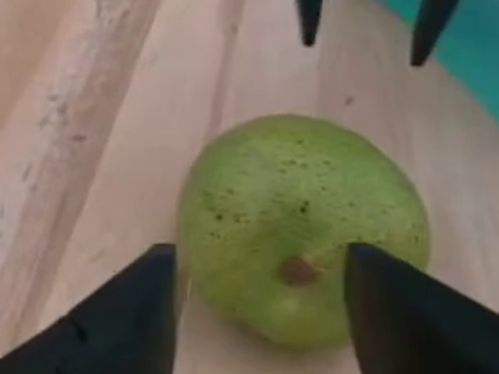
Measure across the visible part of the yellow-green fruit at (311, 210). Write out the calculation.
Actual size ≈ 7.0 cm
Endpoints: (211, 304), (377, 149)
Size in the image = √((377 - 211)² + (304 - 149)²) = 227 px
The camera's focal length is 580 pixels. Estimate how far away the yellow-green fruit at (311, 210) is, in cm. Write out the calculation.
Depth = focal length × actual size / size in the image = 580 × 7.0 / 227 = 17.9 cm
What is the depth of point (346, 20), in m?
0.34
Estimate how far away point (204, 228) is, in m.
0.17
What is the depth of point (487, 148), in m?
0.29
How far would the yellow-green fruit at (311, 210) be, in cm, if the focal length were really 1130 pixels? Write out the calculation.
Depth = focal length × actual size / size in the image = 1130 × 7.0 / 227 = 34.8 cm
